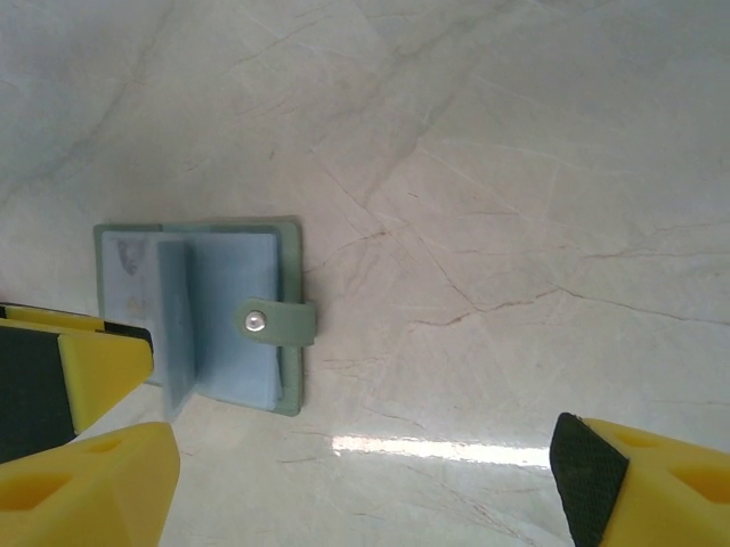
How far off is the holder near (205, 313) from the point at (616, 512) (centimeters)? 22.5
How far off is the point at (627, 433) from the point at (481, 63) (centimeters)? 16.3
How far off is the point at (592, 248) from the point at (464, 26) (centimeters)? 10.9
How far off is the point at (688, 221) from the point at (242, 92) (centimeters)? 21.7
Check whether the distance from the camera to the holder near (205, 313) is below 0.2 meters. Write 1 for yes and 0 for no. 0
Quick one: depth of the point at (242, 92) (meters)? 0.243
